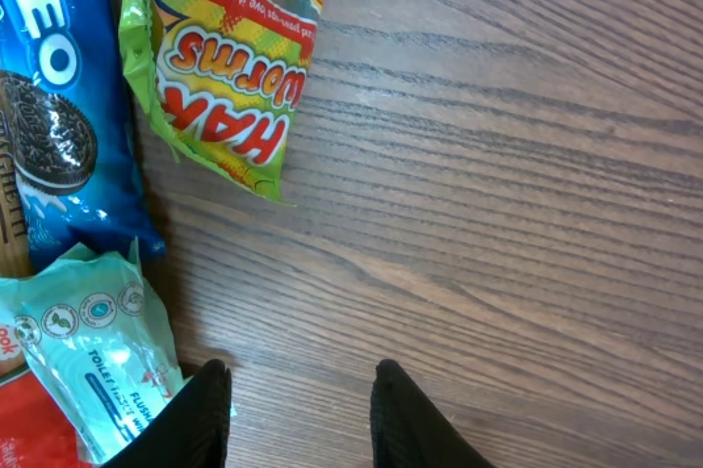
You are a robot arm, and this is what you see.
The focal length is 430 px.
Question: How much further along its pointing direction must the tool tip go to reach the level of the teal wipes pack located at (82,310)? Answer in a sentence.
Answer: Measured along the approach axis, the fingertips are short of the teal wipes pack located at (82,310) by 70 mm.

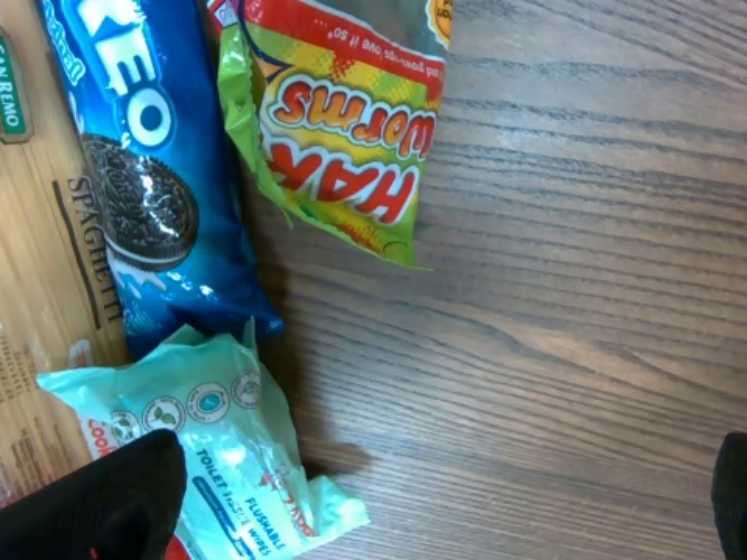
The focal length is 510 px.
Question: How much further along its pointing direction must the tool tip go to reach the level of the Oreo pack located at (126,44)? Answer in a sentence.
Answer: Measured along the approach axis, the fingertips are short of the Oreo pack located at (126,44) by 97 mm.

